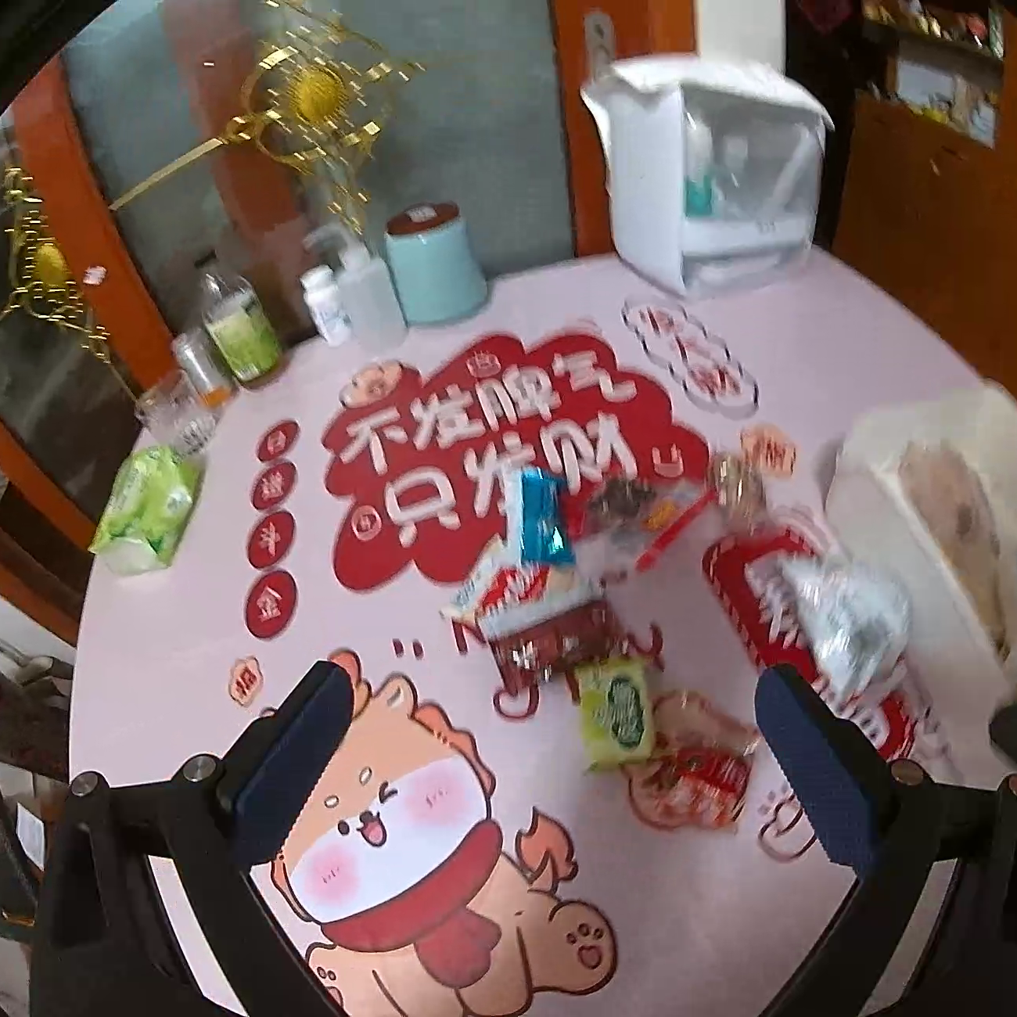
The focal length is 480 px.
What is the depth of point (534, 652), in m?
0.286
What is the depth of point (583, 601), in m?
0.299
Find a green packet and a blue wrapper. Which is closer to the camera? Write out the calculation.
Green packet: at (615, 708), depth ≈ 26.2 cm
Blue wrapper: at (533, 492), depth ≈ 34.3 cm
Comparison: 26.2 < 34.3
Closer to the camera: green packet
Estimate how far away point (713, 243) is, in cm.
44.3
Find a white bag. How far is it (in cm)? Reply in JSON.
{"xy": [710, 146], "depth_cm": 38.0}
